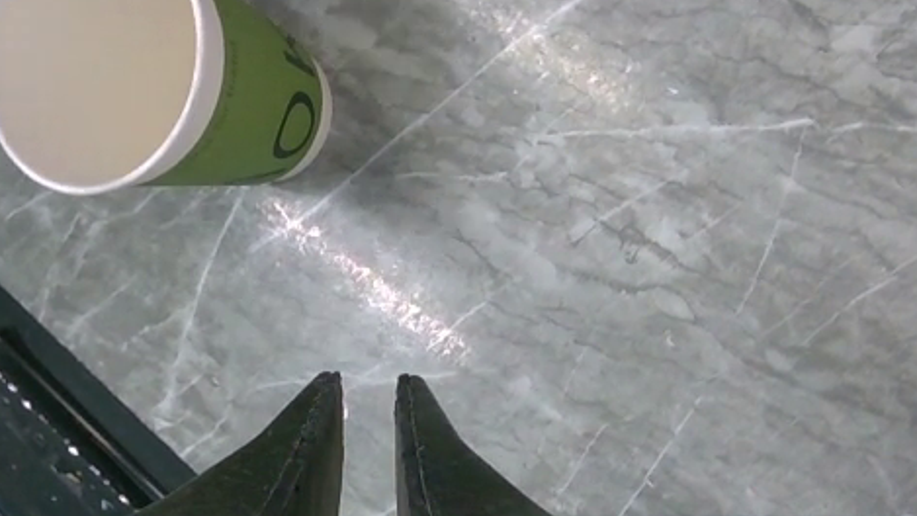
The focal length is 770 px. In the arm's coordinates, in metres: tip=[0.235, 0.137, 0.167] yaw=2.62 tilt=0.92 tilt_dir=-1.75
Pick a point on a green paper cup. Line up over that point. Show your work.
Green paper cup: pixel (131, 73)
Spot straight below the gripper: (552, 334)
Error right in the image ≈ -0.119 m
Error up in the image ≈ 0.089 m
Image right, in the arm's axes = (cos(yaw), sin(yaw)) = (cos(2.62), sin(2.62)) = (-0.867, 0.498)
Image up, in the arm's axes = (-sin(yaw), cos(yaw)) = (-0.498, -0.867)
Move = error right * image right + error up * image up = -0.119 * (-0.867, 0.498) + 0.089 * (-0.498, -0.867) = (0.059, -0.136) m
Target = tip + move = (0.235, 0.137) + (0.059, -0.136) = (0.294, 0.001) m
Distance to move = sqrt(0.059^2 + (-0.136)^2) = 0.148 m
Already lined up (within 0.02 m)? 0.148 >= 0.02, so no
